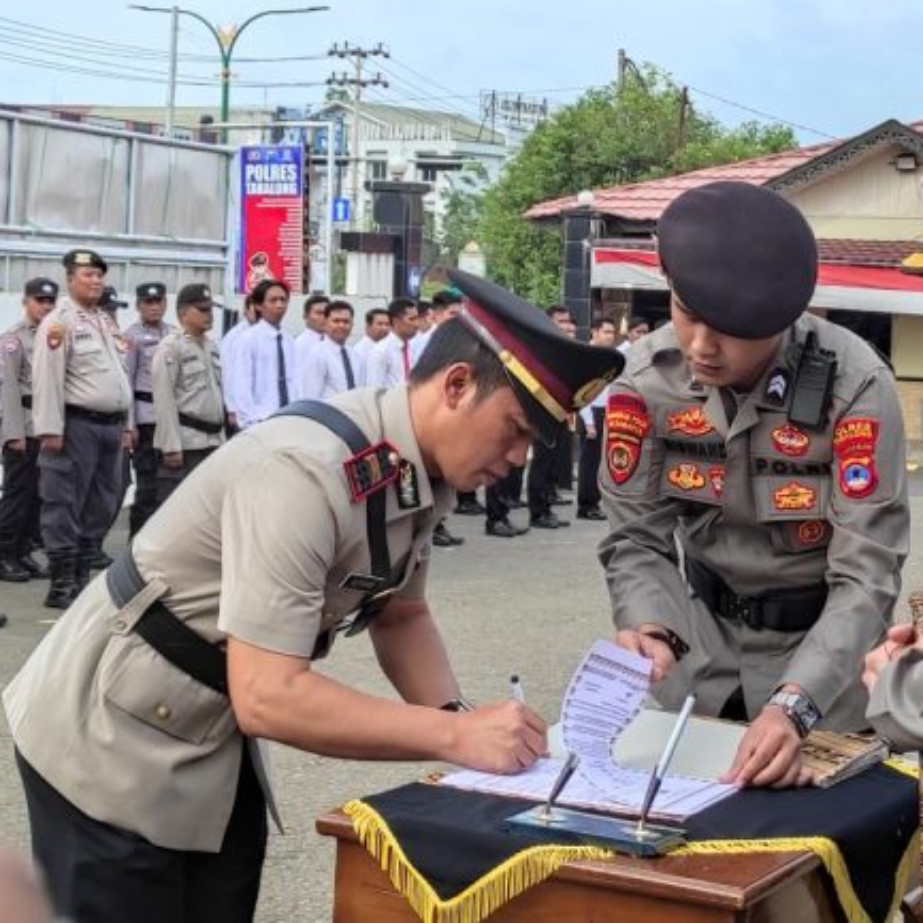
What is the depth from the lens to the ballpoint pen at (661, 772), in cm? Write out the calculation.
Opposite edges: (689, 696), (637, 833)
True span parallel to the image plane: about 20.5 cm
Span in pixels = sqrt((689 - 637)^2 + (833 - 696)^2) = 147 px
Focal length: about 1720 px
Distance from the camera = focal length * true span / span in pixels = 1720 * 20.5 / 147 = 239.9 cm
